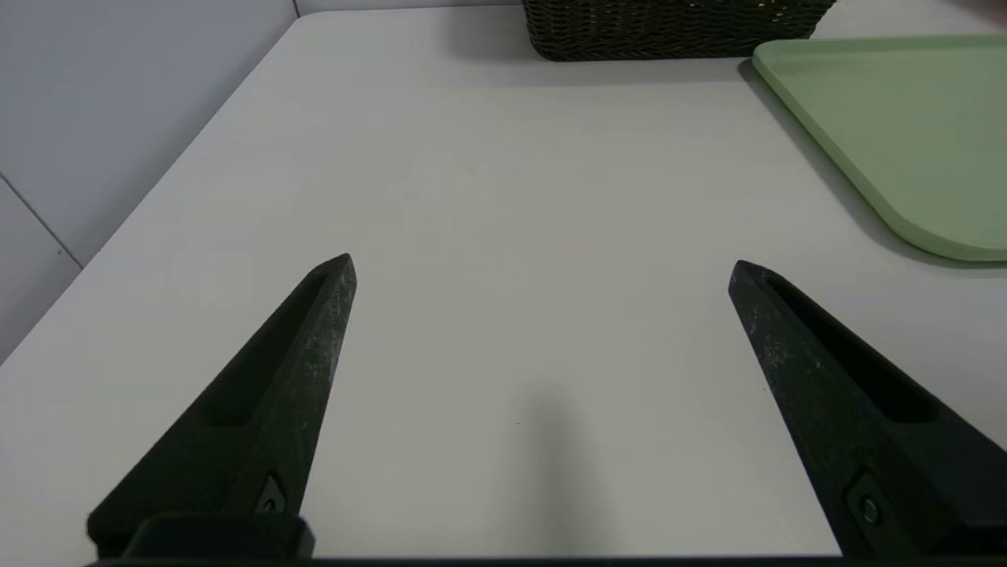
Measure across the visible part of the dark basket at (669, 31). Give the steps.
Actual size ≈ 23.5 cm
Edges: (528, 31), (813, 31)
Size in the image = 813 - 528 = 285 px
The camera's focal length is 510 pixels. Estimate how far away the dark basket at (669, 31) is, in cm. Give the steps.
Depth = focal length × actual size / size in the image = 510 × 23.5 / 285 = 42.1 cm
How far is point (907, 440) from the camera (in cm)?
7.1
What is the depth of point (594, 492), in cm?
17.3
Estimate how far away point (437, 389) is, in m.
0.204
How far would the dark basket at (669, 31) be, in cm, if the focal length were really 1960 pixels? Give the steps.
Depth = focal length × actual size / size in the image = 1960 × 23.5 / 285 = 161.6 cm
